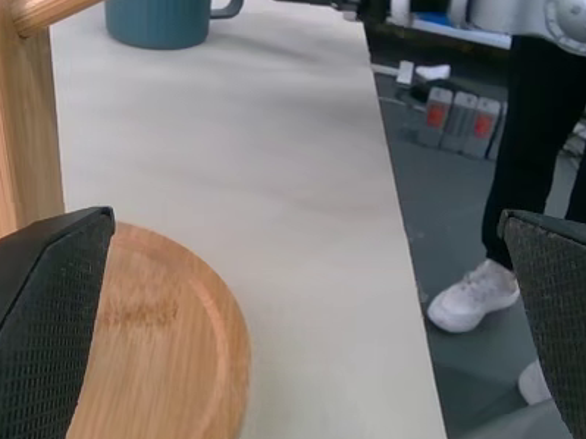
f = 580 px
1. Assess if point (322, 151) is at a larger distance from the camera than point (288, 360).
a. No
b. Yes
b. Yes
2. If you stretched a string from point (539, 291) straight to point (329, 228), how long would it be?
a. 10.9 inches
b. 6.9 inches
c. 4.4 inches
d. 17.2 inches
b. 6.9 inches
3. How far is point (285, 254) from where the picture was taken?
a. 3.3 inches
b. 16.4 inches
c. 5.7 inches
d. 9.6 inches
d. 9.6 inches
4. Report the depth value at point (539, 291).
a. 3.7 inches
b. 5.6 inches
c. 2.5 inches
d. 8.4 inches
a. 3.7 inches
